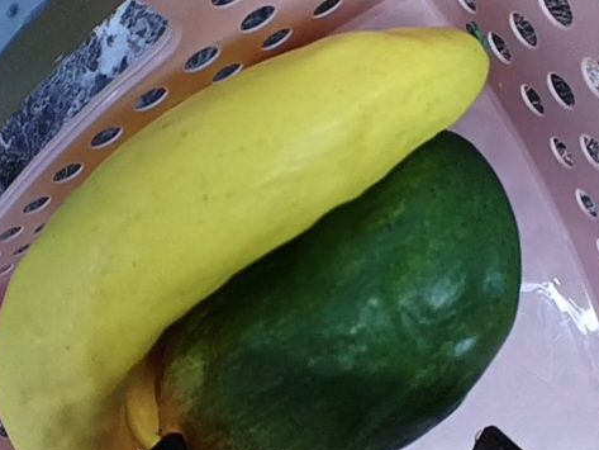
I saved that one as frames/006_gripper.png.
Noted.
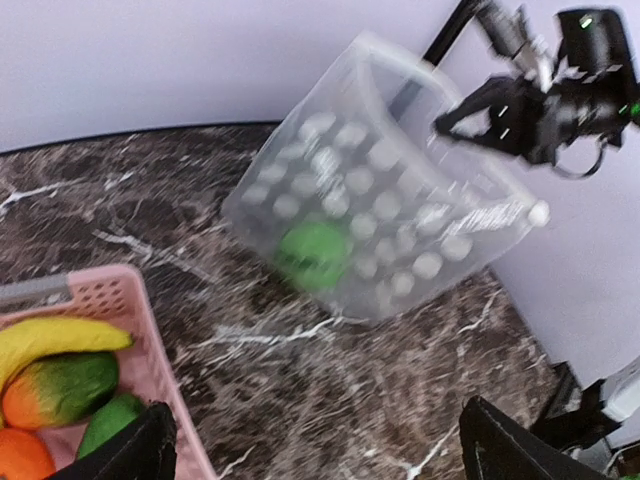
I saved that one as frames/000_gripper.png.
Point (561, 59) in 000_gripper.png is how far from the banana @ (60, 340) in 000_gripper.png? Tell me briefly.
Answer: Best guess: 51.6 cm.
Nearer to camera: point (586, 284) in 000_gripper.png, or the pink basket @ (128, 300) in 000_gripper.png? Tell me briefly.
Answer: That's the pink basket @ (128, 300) in 000_gripper.png.
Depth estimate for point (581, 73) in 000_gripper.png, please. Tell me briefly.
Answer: Roughly 22.5 cm.
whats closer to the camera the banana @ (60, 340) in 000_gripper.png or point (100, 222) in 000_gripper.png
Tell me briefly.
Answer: Looks like the banana @ (60, 340) in 000_gripper.png.
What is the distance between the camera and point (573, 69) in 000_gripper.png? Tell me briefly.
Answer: I'd say 23.0 cm.
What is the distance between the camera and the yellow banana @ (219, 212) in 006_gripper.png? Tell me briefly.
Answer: Its depth is about 6.1 cm.
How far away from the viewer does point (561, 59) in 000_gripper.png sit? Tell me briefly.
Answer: 23.8 cm.
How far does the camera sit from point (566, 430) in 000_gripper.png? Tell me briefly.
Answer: Somewhere near 37.9 cm.
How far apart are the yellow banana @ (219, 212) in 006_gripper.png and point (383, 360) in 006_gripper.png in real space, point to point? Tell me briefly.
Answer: My estimate is 3.9 cm.
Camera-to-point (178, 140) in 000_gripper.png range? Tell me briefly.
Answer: It's roughly 49.6 cm from the lens.
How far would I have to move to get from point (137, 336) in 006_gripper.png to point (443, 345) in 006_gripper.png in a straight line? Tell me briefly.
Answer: Roughly 5.4 cm in a straight line.
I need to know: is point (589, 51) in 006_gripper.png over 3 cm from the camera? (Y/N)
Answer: Y
